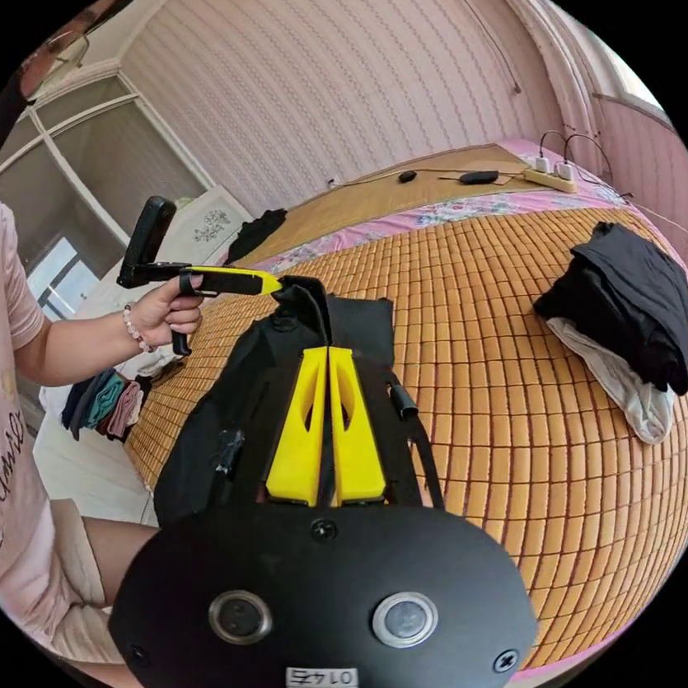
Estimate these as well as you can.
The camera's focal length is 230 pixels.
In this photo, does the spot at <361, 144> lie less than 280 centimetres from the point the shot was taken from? yes
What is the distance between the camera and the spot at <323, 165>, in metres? 1.51 metres, roughly.
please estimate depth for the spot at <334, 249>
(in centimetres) Estimated at 80 centimetres.
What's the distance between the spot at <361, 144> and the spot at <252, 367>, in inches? They're about 69 inches apart.
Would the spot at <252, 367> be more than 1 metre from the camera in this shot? no
